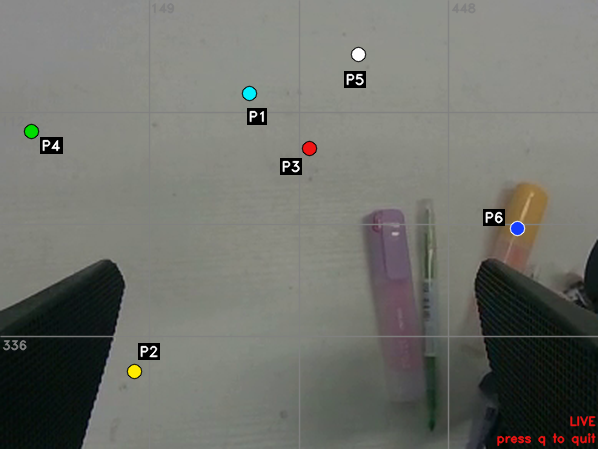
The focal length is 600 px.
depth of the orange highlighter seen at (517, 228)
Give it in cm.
About 39.0 cm from the camera.
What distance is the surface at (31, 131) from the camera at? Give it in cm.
The camera is 35.1 cm from the surface at (31, 131).
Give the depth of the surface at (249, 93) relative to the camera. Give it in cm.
Estimated at 38.3 cm.
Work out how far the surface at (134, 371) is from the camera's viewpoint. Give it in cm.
Approximately 34.2 cm.
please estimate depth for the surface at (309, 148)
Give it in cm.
Estimated at 38.6 cm.
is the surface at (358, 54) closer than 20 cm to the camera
no
